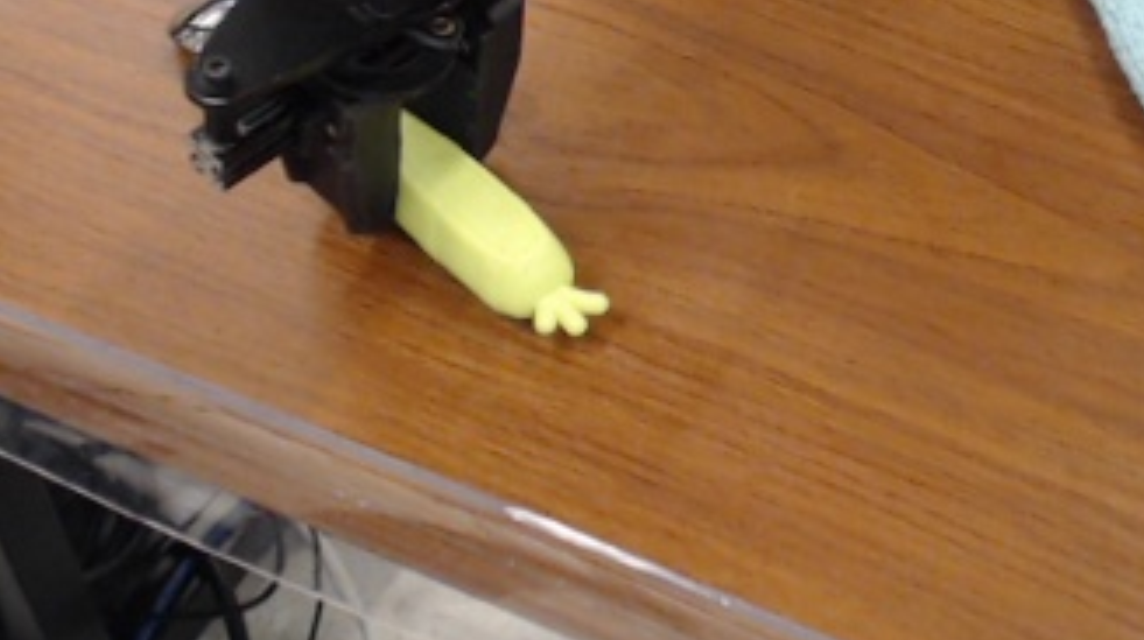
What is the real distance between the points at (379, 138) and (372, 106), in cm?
1.2
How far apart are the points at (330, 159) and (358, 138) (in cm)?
0.8
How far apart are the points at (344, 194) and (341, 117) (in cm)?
2.7
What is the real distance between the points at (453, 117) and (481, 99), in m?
0.014
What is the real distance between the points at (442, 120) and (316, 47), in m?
0.069
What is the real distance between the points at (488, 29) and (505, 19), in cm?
0.5
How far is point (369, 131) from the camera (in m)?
0.430
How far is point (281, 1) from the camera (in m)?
0.416
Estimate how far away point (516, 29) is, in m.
0.454
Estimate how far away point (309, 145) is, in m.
0.434
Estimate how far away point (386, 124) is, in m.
0.434
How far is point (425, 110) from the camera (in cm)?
47.9
